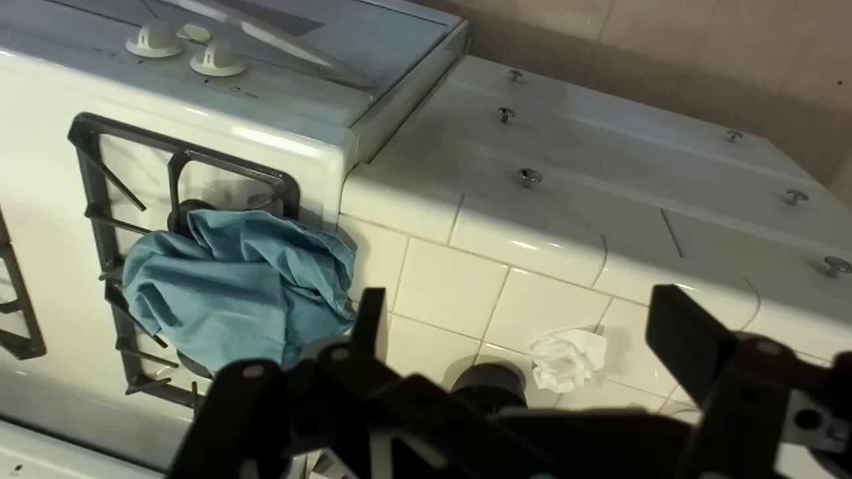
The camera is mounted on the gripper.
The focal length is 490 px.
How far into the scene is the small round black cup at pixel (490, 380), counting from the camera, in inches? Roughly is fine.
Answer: 23 inches
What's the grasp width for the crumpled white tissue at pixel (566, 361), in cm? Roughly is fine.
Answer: 9 centimetres
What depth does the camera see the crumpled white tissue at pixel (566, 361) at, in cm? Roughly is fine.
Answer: 57 centimetres
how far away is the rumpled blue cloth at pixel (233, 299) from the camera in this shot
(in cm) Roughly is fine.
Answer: 51 centimetres
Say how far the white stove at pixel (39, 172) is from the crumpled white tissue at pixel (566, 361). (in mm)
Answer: 651 millimetres
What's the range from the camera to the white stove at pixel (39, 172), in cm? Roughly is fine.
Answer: 57 centimetres
